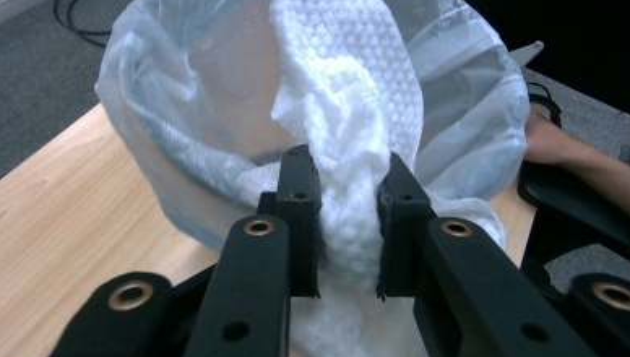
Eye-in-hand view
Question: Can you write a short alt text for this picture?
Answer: A robot gripper holds a crumpled, textured white cloth over a bin lined with a translucent plastic bag.

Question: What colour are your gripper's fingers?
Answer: Black

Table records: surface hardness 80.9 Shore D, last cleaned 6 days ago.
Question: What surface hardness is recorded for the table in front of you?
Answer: The table's recorded surface hardness is 80.9 Shore D.

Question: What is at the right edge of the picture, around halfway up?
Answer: It is part of a person's arm and hand.

Question: Give the depth of the towel @ x=353, y=125 relative to the camera. Measure in centimeters. Leave out the unit.
Answer: 10.8

